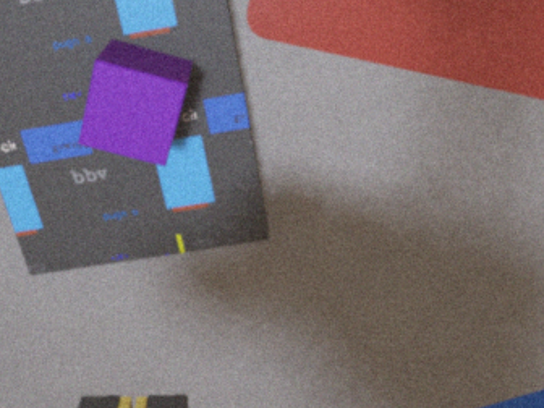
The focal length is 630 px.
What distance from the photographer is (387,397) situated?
1.536ft

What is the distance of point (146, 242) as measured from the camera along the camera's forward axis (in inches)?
15.04

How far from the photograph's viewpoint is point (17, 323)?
0.424 m

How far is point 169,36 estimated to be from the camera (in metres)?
0.325

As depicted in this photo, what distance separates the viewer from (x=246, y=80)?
354 millimetres

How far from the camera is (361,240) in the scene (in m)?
0.407

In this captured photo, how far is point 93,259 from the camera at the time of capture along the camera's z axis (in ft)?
1.266

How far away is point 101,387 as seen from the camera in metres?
0.453
